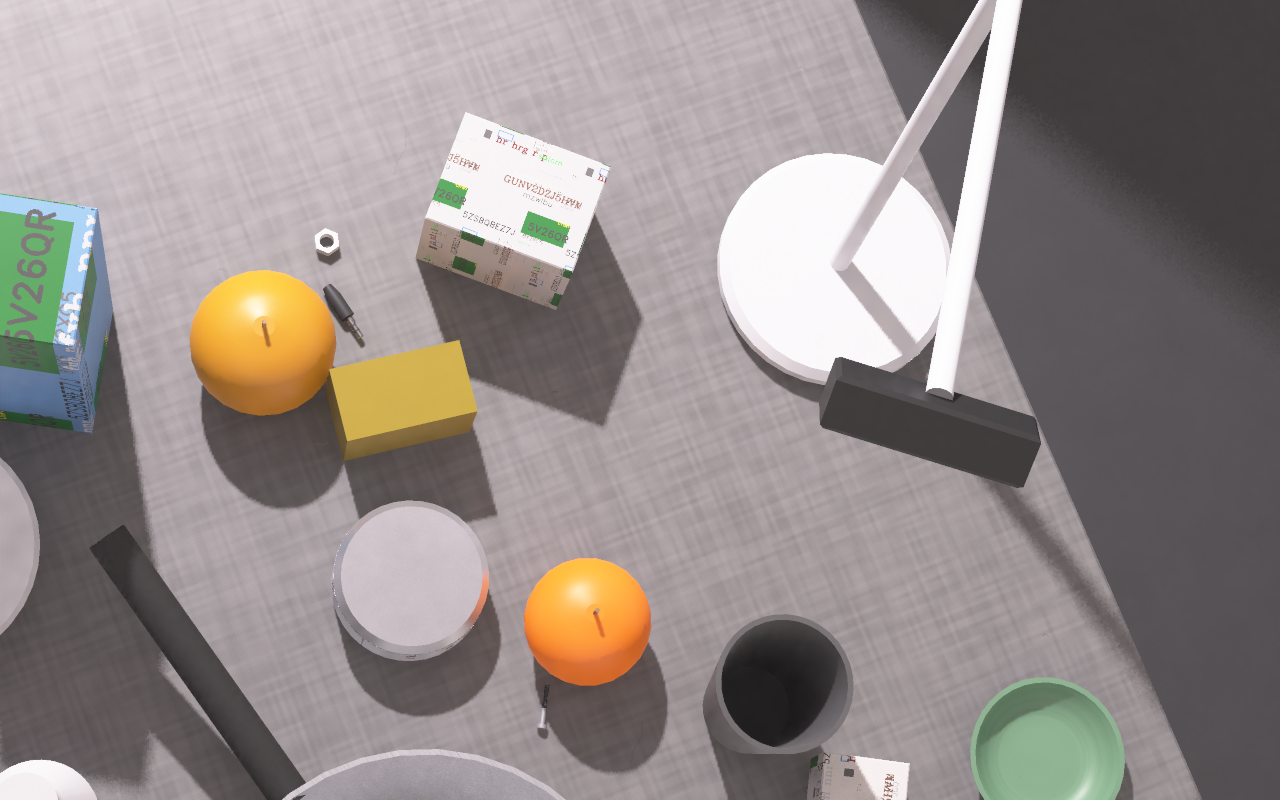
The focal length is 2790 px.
Between the nut at (326, 234) and the block at (401, 400), how far is it? In feet, please. Tell me briefly. About 0.4 feet apart.
Range to the cup at (778, 687)? In feet, please. Tell me briefly. 5.1 feet, roughly.
How far is the nut at (326, 234) from me, looking through this camera? In feet, please. Tell me briefly. About 5.2 feet.
distance from the bolt at (544, 708) to the spot at (382, 569)? In feet, please. Tell me briefly. Looks like 0.4 feet.
Tell me if the block at (401, 400) is nearer to the camera than 8.9 feet. Yes
